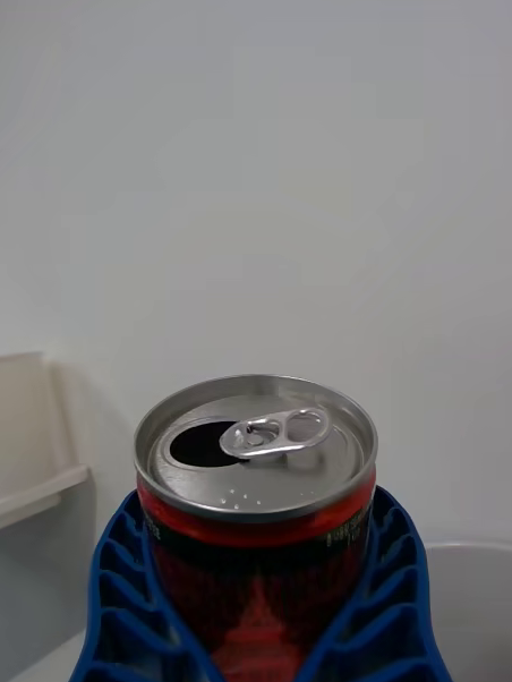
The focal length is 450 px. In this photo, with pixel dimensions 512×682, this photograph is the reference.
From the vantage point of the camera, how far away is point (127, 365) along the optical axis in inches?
25.70

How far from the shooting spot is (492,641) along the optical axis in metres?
0.341

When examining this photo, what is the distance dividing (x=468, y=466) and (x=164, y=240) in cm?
42.2

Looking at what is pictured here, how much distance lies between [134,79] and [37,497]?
0.676 meters

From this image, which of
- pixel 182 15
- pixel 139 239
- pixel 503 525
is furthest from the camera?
pixel 139 239

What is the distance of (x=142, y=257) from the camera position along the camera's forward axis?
0.594 m

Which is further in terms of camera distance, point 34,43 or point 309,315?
point 34,43

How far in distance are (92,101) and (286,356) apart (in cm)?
46.9

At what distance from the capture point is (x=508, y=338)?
328mm

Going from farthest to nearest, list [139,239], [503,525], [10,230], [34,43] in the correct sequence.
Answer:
[10,230]
[34,43]
[139,239]
[503,525]

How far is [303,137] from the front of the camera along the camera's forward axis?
1.439 ft

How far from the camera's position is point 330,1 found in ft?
1.304

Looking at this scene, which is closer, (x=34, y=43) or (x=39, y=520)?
(x=34, y=43)

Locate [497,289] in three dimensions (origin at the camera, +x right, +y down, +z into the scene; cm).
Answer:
(18.2, -3.9, 33.1)

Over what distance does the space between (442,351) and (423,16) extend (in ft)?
0.897

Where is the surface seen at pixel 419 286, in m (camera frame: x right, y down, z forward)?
(0.134, -0.045, 0.363)

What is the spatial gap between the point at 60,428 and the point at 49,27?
64.9 cm

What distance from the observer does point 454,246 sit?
34.7cm

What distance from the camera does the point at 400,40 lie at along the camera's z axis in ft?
1.204

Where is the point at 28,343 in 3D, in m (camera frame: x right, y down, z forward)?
(-0.432, 0.005, 0.843)

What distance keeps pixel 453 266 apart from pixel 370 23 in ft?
0.747

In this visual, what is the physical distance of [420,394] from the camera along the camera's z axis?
36.8cm

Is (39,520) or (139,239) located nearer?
(139,239)
